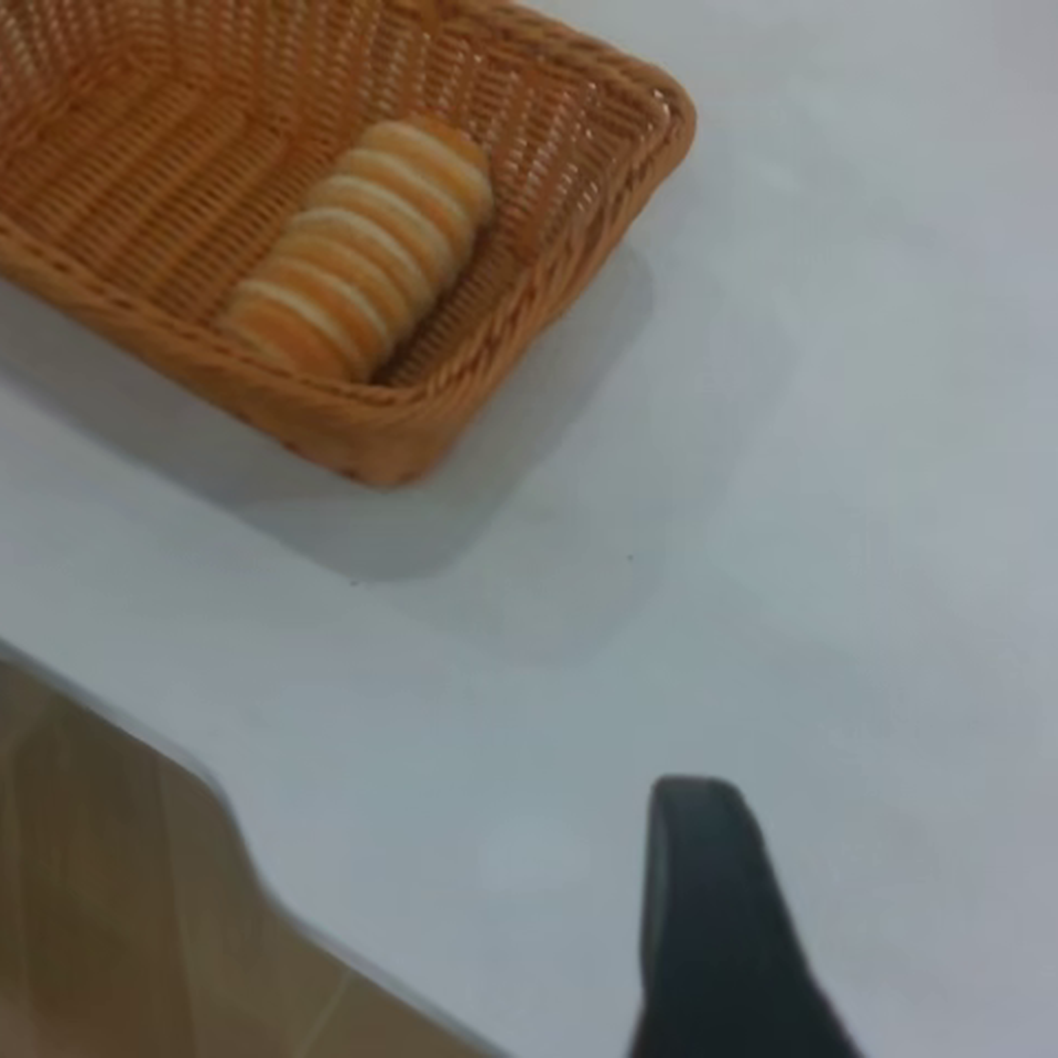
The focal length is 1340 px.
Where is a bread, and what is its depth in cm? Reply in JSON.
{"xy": [380, 241], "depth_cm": 49.0}
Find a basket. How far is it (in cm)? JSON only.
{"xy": [115, 153], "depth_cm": 57.5}
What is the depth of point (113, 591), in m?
0.473
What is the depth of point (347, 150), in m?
0.577
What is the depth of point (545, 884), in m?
0.427
